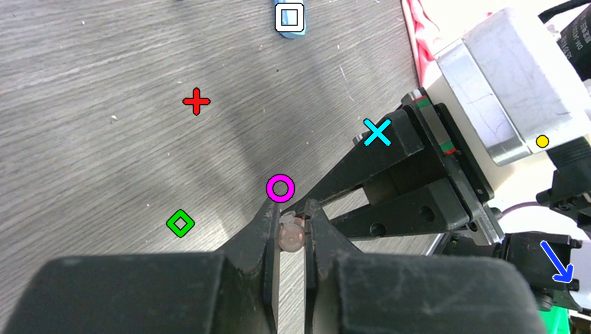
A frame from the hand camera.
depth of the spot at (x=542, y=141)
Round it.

8 cm.

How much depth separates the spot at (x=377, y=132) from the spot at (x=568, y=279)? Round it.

18 cm.

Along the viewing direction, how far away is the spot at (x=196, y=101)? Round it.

20 cm.

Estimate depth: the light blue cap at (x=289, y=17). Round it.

23 cm.

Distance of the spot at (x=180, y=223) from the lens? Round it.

19 cm.

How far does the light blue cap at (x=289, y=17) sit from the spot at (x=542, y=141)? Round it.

20 cm.

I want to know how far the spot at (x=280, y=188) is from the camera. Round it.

24 cm.

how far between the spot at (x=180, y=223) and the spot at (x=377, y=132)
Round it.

13 cm.

